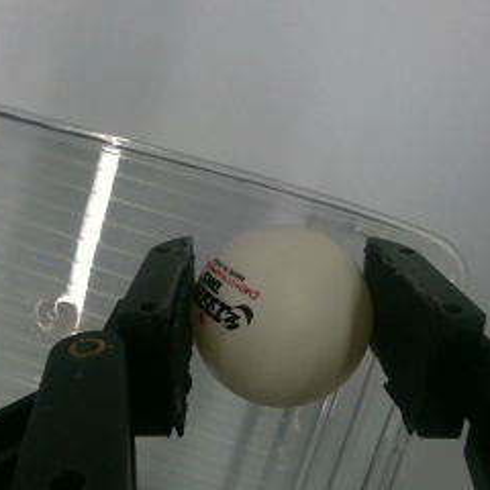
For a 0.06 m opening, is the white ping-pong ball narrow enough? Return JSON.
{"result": true}
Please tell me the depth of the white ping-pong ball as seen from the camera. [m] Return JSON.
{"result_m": 0.075}
